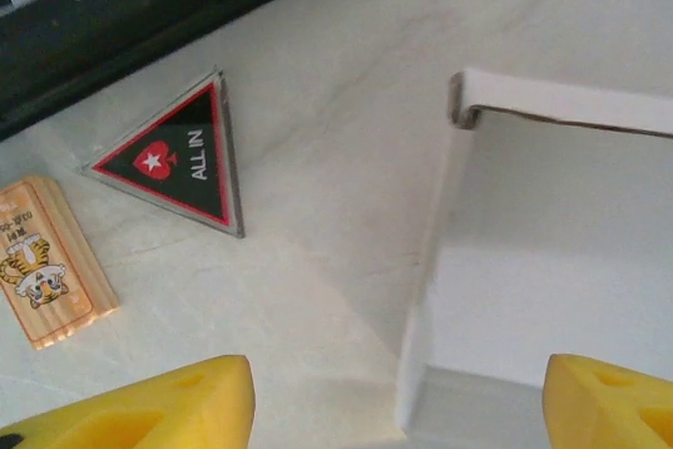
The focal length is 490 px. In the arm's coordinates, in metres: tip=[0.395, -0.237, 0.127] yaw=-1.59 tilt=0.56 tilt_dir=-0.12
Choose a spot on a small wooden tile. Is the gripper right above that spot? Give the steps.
Small wooden tile: at (45, 262)
Spot straight below the gripper: (379, 308)
Gap right in the picture ≈ -0.125 m
Gap up in the picture ≈ 0.020 m
Picture right, in the arm's axes = (cos(yaw), sin(yaw)) = (cos(-1.59), sin(-1.59)) = (-0.019, -1.000)
Picture up, in the arm's axes = (-sin(yaw), cos(yaw)) = (1.000, -0.019)
Move = gap right · picture right + gap up · picture up = -0.125 · (-0.019, -1.000) + 0.020 · (1.000, -0.019) = (0.022, 0.125) m
Goal = tip + move = (0.395, -0.237) + (0.022, 0.125) = (0.417, -0.112) m
Length of the move = √(0.022² + 0.125²) = 0.127 m
Lined up (within 0.02 m)? 0.127 ≥ 0.02, so no
